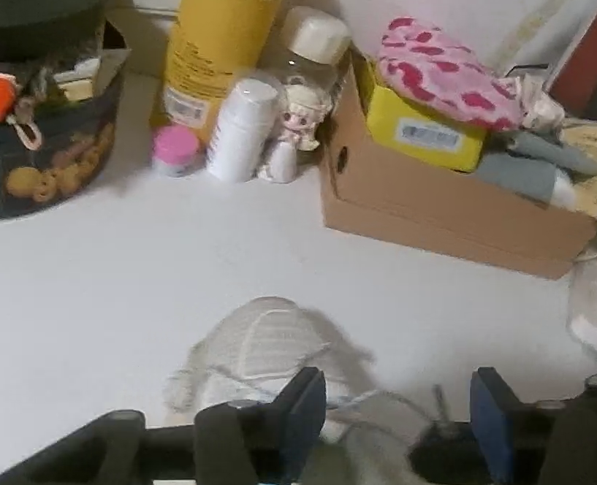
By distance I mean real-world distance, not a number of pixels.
How long would a straight line from point (x=221, y=484) to point (x=254, y=387) be?
214 mm

Please tell me the depth of point (x=221, y=484) as seen from the camera.
74 mm

Of point (x=17, y=2) and point (x=525, y=247), which is a longer way from the camera?
point (x=525, y=247)

Measure the straight-line distance from point (x=199, y=201) to point (x=17, y=2).
228 mm

